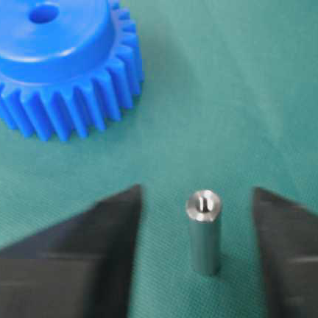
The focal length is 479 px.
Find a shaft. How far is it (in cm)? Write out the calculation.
Location: (202, 232)
Edges: (189, 233), (220, 233)
Apparent size = 220 - 189 = 31 px
Physical size ≈ 1.0 cm
Depth = focal length * physical size / apparent size = 479 * 1.0 / 31 = 15.5 cm
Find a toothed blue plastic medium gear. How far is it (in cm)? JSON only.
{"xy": [57, 62], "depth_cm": 20.1}
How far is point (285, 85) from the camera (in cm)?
24.3
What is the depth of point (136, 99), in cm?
24.1
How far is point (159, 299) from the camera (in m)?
0.186
